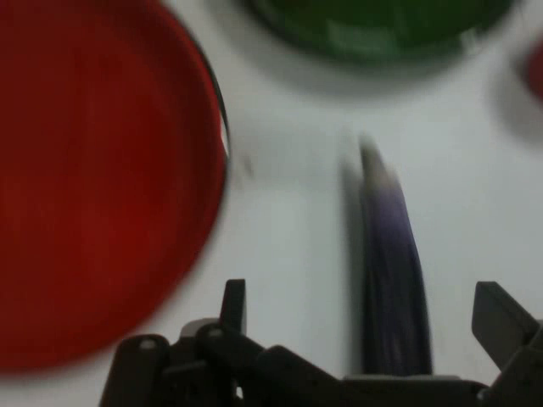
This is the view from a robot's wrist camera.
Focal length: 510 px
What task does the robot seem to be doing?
It seems to be reaching to pick up the eggplant.

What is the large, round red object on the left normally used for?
serving or holding food

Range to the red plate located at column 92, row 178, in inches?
12.8 inches

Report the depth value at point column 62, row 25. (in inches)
13.1 inches

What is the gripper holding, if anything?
nothing, its jaws look open

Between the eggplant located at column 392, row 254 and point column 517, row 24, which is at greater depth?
point column 517, row 24

